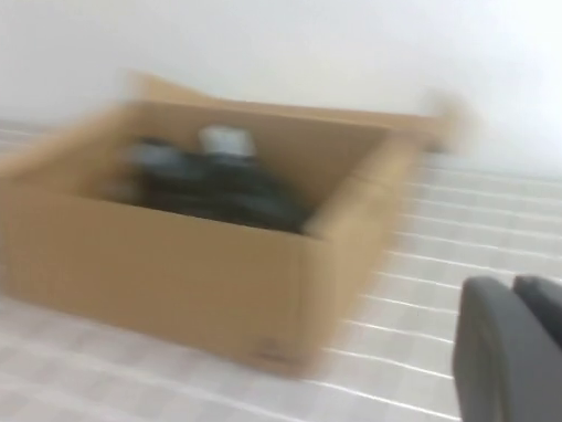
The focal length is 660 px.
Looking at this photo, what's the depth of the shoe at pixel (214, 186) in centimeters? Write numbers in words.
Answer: Sixty-one centimetres.
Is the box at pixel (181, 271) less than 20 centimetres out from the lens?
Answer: No.
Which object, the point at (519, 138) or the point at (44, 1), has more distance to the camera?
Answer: The point at (44, 1).
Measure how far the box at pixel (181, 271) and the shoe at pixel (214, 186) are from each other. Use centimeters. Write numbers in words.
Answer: Thirteen centimetres.
